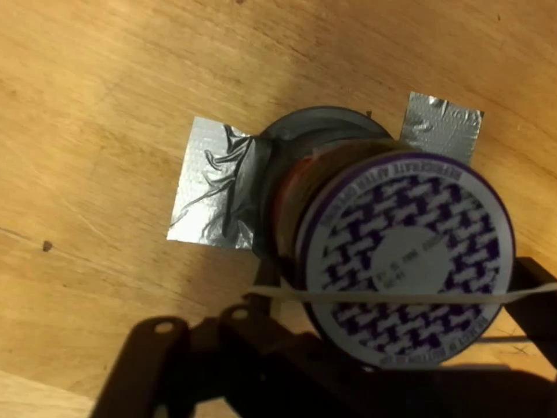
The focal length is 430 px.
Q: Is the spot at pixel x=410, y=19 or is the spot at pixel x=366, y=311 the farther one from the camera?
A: Ranking the spot at pixel x=410, y=19 and the spot at pixel x=366, y=311 by depth, the farther comes out as the spot at pixel x=410, y=19.
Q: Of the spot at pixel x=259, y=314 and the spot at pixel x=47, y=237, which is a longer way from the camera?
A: Ranking the spot at pixel x=259, y=314 and the spot at pixel x=47, y=237 by depth, the farther comes out as the spot at pixel x=47, y=237.
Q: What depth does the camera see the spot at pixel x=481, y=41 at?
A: The spot at pixel x=481, y=41 appears at a camera distance of 24.1 cm.
